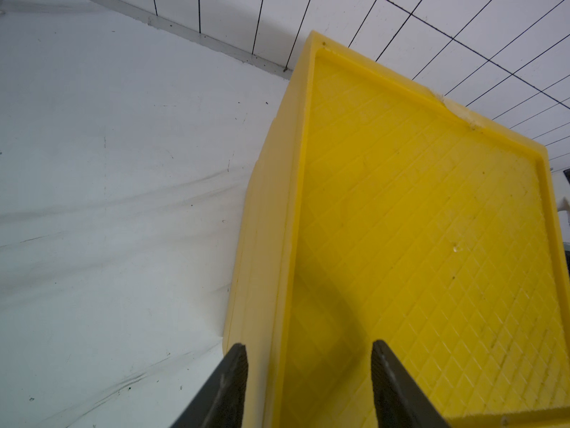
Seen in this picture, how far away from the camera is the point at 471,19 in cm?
30.5

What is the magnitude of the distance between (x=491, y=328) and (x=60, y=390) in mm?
346

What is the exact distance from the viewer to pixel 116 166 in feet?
0.940

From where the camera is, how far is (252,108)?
35.4 centimetres

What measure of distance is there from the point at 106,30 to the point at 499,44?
1.746 feet

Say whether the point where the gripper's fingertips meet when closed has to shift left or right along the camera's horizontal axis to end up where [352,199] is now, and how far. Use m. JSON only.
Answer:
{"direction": "right", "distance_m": 0.025}

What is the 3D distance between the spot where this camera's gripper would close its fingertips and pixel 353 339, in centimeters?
2.1

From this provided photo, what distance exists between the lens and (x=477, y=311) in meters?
0.122

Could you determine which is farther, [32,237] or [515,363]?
[32,237]

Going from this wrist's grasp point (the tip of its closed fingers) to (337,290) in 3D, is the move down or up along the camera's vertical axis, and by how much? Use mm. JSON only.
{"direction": "up", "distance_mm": 20}

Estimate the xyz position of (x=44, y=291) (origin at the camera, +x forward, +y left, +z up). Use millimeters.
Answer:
(246, 226, -68)

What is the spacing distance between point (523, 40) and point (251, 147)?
413 mm

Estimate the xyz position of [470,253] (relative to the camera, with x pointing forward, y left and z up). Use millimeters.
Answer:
(129, -106, -21)

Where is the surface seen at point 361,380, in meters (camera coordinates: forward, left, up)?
(0.095, -0.031, -0.063)

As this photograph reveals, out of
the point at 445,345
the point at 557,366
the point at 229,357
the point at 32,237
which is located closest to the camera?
the point at 229,357

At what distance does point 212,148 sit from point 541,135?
2.207 ft

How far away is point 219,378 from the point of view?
7.6 cm

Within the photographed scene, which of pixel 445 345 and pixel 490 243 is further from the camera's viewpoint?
pixel 490 243

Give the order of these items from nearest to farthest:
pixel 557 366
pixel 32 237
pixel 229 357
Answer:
pixel 229 357
pixel 557 366
pixel 32 237

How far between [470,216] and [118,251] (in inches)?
12.55

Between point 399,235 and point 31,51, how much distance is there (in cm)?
41.4

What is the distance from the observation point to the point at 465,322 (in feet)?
0.385

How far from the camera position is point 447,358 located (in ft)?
0.359

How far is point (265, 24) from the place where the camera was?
1.144 ft

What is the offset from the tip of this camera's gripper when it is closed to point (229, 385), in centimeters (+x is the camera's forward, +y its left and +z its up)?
(-1.9, 2.5, 0.1)

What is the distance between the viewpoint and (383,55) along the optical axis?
14.53 inches

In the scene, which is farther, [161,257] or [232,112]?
[232,112]
